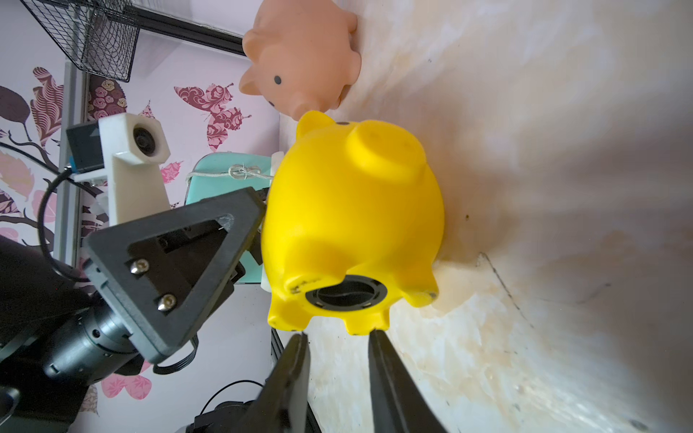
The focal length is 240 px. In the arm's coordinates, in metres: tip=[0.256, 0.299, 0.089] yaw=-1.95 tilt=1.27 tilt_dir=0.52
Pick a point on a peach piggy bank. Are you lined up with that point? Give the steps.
Peach piggy bank: pixel (304, 59)
Spot straight below the gripper: (483, 327)
Error right in the image ≈ -0.096 m
Error up in the image ≈ 0.194 m
Image right, in the arm's axes = (cos(yaw), sin(yaw)) = (cos(-1.95), sin(-1.95)) = (-0.370, -0.929)
Image up, in the arm's axes = (-sin(yaw), cos(yaw)) = (0.929, -0.370)
Move = error right × image right + error up × image up = -0.096 × (-0.370, -0.929) + 0.194 × (0.929, -0.370) = (0.216, 0.017) m
New position = tip + move = (0.256, 0.299) + (0.216, 0.017) = (0.472, 0.316) m
Distance to move = √(0.216² + 0.017²) = 0.217 m
Lined up (within 0.02 m)? 0.217 ≥ 0.02, so no
